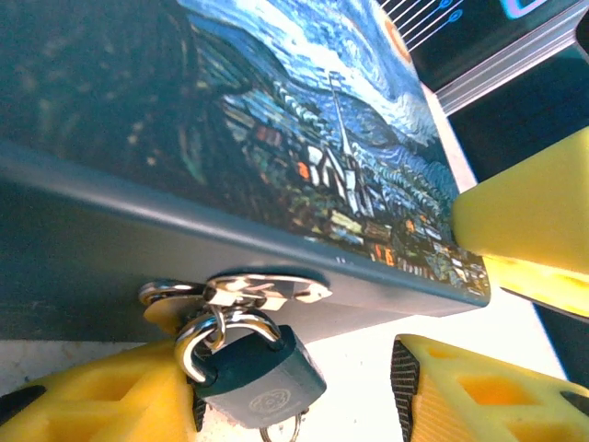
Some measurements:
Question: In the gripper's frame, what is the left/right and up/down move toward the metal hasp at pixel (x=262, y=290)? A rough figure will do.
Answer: Left 0.01 m, up 0.04 m

